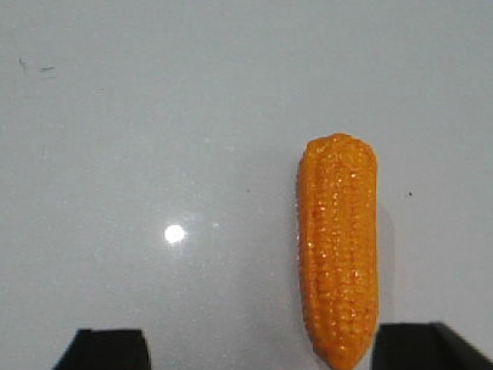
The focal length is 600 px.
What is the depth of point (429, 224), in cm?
35.1
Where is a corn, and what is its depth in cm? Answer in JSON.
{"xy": [339, 167], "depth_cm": 32.7}
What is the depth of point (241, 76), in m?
0.429
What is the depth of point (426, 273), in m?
0.334
